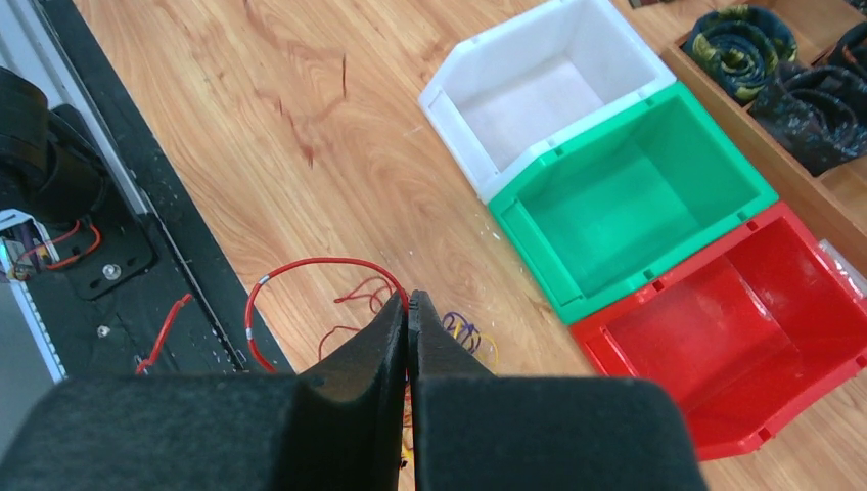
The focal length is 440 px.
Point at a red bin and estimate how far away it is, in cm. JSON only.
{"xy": [741, 331], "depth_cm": 37.6}
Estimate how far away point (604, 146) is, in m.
0.37
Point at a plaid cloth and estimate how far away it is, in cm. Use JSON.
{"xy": [741, 40], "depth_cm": 41.1}
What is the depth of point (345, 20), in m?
0.47
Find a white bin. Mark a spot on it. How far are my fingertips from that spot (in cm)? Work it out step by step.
Where the fingertips would meet: pixel (411, 301), depth ≈ 14.9 cm
White bin: pixel (537, 79), depth ≈ 44.7 cm
Ahead = object depth - fingertip depth = 44.7 - 14.9 = 29.8 cm
Right of the fingertips ≈ 11.6 cm
Down from the fingertips ≈ -18.6 cm
Straight-line distance = sqrt(ahead^2 + right^2 + down^2) = sqrt(29.8^2 + 11.6^2 + (-18.6)^2) = 37.0 cm
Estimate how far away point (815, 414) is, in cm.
35.9
